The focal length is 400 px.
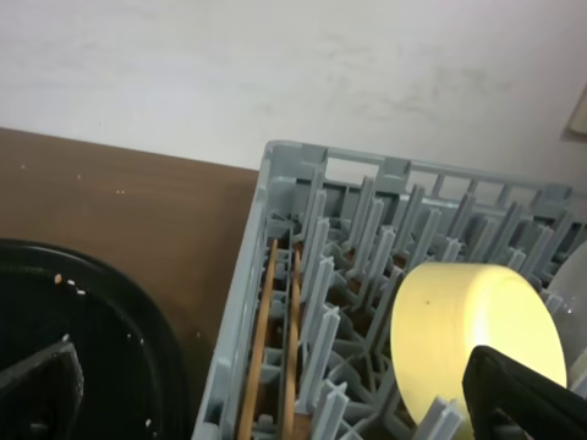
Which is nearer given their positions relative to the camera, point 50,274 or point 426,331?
point 426,331

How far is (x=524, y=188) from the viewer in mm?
476

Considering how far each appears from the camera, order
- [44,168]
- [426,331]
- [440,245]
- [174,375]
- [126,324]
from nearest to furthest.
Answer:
[426,331], [174,375], [126,324], [440,245], [44,168]

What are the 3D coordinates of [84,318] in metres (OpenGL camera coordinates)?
(-0.167, -0.079, -0.306)

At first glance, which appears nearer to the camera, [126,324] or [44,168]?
[126,324]

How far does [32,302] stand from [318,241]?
239mm

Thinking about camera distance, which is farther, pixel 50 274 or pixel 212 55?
pixel 212 55

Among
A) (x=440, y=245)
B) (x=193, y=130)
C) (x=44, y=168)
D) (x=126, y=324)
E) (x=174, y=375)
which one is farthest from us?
(x=193, y=130)

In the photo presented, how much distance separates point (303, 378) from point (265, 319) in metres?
0.08

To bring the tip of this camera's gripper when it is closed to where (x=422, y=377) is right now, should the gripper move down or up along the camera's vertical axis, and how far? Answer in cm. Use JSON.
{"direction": "down", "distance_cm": 5.2}

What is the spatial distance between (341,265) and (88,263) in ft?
0.80

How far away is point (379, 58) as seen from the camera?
0.54 metres

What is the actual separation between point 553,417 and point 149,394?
0.25 m

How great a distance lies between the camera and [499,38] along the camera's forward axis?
0.53 meters

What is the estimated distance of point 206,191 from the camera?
1.776 feet

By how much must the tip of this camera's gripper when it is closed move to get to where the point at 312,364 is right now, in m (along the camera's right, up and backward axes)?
(0.018, -0.055, -0.152)

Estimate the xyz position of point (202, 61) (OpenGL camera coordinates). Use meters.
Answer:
(-0.130, 0.225, -0.555)

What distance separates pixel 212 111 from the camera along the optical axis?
588mm

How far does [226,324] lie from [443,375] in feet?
0.39

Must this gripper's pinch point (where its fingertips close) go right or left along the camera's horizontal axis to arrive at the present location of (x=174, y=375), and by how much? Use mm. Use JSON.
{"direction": "left", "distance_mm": 76}

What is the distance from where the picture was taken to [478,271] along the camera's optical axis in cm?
24.7

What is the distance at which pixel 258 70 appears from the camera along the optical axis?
55.8 cm

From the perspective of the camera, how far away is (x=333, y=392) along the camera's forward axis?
18.1 centimetres

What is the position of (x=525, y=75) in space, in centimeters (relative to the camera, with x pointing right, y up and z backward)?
(30.7, 19.3, -54.5)

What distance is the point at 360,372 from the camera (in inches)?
11.89

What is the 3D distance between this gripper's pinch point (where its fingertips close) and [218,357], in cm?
9.2
